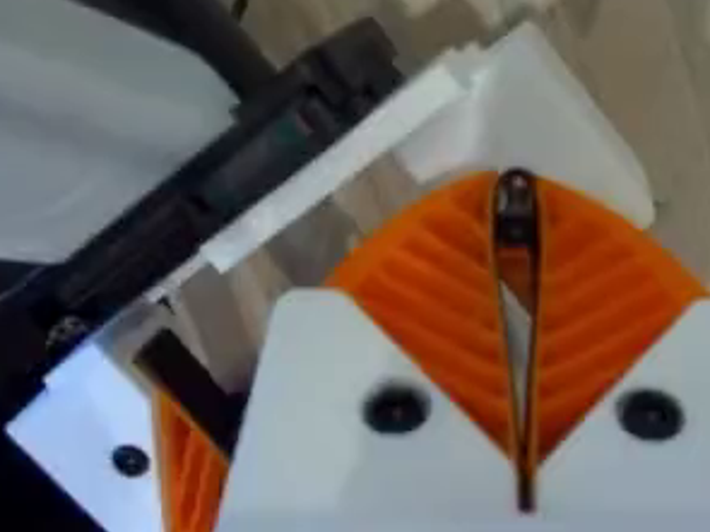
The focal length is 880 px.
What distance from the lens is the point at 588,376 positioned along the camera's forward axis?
0.143 m

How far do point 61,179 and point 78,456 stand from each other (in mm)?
102

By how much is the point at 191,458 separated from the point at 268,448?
12.6 centimetres

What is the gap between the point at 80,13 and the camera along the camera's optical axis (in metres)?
0.163

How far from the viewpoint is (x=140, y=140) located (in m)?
0.181

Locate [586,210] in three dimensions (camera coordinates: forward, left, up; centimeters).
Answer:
(17.5, -4.7, 1.1)

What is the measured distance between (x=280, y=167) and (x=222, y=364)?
27.6cm

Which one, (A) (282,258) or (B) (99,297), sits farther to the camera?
(A) (282,258)

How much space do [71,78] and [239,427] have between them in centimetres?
12.8

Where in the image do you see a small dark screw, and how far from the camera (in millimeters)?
[513,203], 179 millimeters

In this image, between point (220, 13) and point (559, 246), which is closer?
point (559, 246)

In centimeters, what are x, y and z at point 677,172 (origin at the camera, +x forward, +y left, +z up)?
(36.6, -14.0, 4.0)

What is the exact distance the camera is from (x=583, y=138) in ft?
0.619

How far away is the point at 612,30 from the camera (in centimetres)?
35.2

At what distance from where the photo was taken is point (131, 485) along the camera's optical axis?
253 mm

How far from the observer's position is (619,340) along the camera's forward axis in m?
0.148

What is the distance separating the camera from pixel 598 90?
1.189 feet

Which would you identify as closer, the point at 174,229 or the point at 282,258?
the point at 174,229
